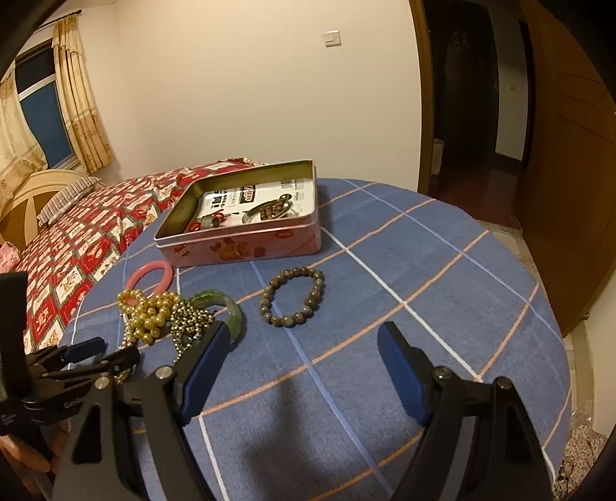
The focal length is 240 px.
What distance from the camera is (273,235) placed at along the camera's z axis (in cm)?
23.1

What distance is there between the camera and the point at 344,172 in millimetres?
1359

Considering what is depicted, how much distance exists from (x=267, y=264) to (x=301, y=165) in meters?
0.17

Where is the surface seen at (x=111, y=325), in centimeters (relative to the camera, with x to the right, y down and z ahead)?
(-22.8, 7.5, 20.9)

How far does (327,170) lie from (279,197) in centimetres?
118.0

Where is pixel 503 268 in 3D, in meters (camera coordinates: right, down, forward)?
(0.201, 0.006, 0.169)

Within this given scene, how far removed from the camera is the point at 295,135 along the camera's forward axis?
1294 mm

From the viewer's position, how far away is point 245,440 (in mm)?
120

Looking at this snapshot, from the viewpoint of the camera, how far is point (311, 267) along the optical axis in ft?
0.76

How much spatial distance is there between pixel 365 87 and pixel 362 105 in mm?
109

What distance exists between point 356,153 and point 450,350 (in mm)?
1324

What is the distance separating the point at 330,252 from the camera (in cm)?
24.5

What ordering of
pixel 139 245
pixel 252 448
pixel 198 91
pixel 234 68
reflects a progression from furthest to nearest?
1. pixel 198 91
2. pixel 234 68
3. pixel 139 245
4. pixel 252 448

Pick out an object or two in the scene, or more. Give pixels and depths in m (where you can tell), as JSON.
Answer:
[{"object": "open pink tin", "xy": [246, 246], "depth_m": 0.243}, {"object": "dark doorway", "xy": [481, 153], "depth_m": 1.903}, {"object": "brown bead bracelet", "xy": [291, 322]}, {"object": "wooden wardrobe", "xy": [570, 192]}]

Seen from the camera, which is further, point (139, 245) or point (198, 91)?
point (198, 91)

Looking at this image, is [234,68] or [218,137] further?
[218,137]

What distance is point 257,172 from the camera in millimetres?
335

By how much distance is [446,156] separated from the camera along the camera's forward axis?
76.24 inches
